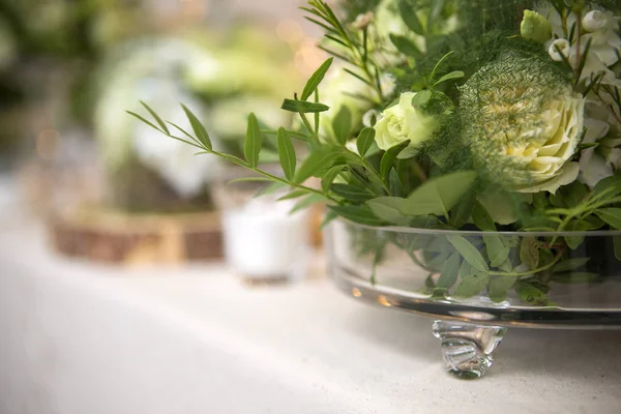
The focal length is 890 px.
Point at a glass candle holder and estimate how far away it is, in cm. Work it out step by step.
Position in the image: (263, 232)
Endpoints: (226, 174), (294, 278)
Apparent size = sqrt((294 - 226)^2 + (278 - 174)^2) = 124 px
Physical size ≈ 10.7 cm
Distance = focal length * physical size / apparent size = 890 * 10.7 / 124 = 76.8 cm
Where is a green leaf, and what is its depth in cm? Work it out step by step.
Position in the image: (439, 195)
Endpoints: (403, 212), (475, 176)
Apparent size = sqrt((475 - 403)^2 + (212 - 176)^2) = 80 px
Physical size ≈ 4.1 cm
Distance = focal length * physical size / apparent size = 890 * 4.1 / 80 = 45.6 cm
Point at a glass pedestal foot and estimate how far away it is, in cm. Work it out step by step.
Position in the image: (467, 347)
Endpoints: (434, 334), (492, 354)
Apparent size = sqrt((492 - 434)^2 + (354 - 334)^2) = 61 px
Physical size ≈ 3.5 cm
Distance = focal length * physical size / apparent size = 890 * 3.5 / 61 = 51.1 cm
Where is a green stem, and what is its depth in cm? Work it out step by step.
Position in the image: (274, 177)
Endpoints: (206, 151), (338, 202)
Apparent size = sqrt((338 - 206)^2 + (202 - 151)^2) = 142 px
Physical size ≈ 7.8 cm
Distance = focal length * physical size / apparent size = 890 * 7.8 / 142 = 48.9 cm
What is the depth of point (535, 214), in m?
0.471
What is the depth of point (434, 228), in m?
0.496
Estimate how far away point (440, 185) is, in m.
0.440
